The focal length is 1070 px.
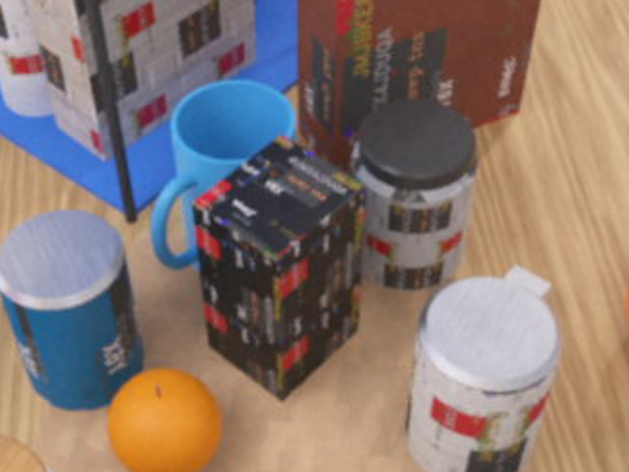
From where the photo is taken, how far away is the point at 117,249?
59.4cm

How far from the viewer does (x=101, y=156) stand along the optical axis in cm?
78.7

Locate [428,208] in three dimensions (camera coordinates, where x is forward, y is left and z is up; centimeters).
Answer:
(65.0, -6.8, 1.6)

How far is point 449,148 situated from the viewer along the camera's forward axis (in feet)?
2.128

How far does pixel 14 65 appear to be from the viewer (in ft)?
2.580

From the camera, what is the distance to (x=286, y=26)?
89.9cm

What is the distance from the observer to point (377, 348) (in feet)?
2.246

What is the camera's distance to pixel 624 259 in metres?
0.737

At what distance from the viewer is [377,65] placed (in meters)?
0.727

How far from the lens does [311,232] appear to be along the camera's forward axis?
570 millimetres
